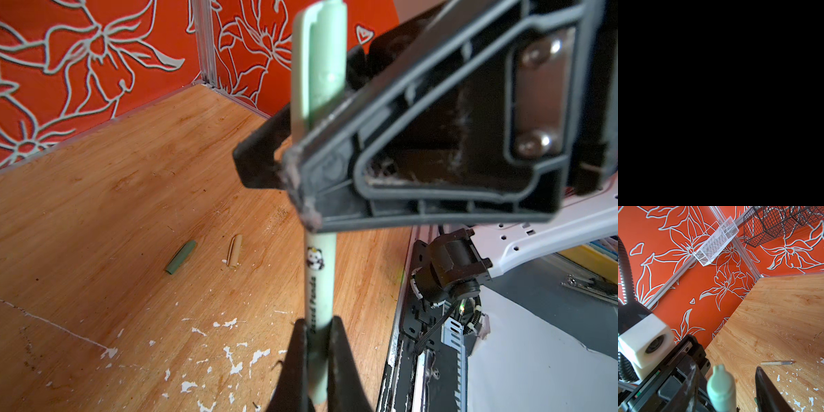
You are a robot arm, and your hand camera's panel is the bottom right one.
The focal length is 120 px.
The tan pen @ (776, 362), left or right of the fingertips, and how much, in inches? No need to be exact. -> 7 in right
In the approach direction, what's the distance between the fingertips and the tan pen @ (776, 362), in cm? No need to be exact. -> 22 cm
